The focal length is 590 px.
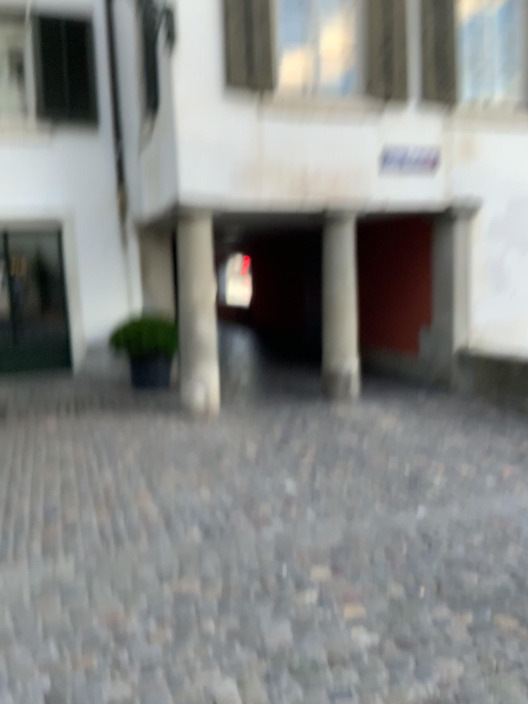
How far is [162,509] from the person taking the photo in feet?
11.2

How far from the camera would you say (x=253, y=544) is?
2.98 m

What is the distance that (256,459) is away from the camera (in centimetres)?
432

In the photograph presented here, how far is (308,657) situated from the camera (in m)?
2.14

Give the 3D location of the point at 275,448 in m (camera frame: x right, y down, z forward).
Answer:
(0.09, 0.81, 4.59)

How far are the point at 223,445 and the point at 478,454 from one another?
77.1 inches

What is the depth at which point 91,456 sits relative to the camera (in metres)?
4.30

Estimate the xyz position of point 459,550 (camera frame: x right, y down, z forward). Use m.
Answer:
(0.98, 1.03, 2.95)

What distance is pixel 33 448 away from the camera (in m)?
4.47

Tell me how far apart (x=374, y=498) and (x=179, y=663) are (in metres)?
1.82

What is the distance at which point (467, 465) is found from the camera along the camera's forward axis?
167 inches

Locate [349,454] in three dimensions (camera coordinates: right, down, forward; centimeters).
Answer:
(66, 83, 448)

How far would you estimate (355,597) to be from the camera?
252cm

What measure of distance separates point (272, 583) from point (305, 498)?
1.02 meters

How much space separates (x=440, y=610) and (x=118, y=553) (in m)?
1.52

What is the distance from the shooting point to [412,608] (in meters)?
2.45

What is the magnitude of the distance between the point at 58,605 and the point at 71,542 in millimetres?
603
